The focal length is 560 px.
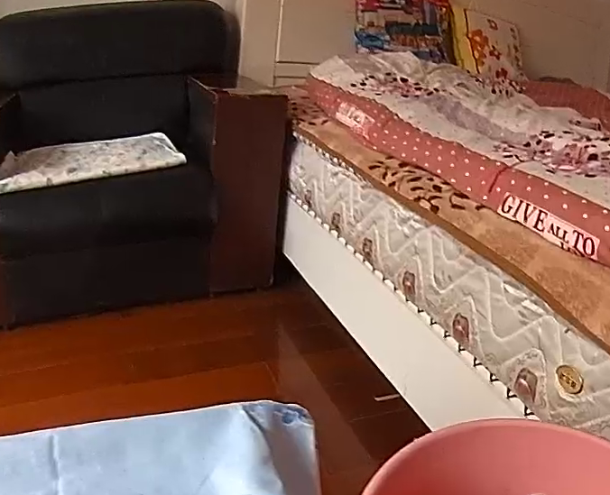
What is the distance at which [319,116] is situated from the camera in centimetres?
140.8

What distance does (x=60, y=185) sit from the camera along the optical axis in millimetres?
1214

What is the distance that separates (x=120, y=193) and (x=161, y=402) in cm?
49.8

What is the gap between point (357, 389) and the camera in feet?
3.936

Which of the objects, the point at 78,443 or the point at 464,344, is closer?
the point at 78,443

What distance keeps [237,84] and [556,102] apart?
109.8cm

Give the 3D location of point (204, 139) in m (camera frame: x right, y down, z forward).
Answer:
(-0.265, -0.288, 1.428)

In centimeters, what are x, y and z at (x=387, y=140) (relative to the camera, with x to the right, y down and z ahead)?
(15.8, -21.7, 109.2)

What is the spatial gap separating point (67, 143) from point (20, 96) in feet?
0.872

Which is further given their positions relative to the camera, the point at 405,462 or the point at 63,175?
the point at 63,175

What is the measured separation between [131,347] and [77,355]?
5.36 inches

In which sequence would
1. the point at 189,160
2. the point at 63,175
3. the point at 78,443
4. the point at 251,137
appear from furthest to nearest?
the point at 189,160 → the point at 251,137 → the point at 63,175 → the point at 78,443

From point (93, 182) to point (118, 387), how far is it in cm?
47.3

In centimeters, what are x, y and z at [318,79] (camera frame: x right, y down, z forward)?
(2.5, -48.7, 156.2)

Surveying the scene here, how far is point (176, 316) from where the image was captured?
1412mm

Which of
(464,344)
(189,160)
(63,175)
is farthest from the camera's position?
(189,160)

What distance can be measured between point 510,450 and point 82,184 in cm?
115.7

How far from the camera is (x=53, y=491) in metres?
0.292

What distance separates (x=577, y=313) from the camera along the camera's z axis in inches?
23.68

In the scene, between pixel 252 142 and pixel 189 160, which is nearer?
pixel 252 142

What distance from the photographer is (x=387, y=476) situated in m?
0.281

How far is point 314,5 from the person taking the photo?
183.9 cm

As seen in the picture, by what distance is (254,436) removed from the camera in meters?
0.333
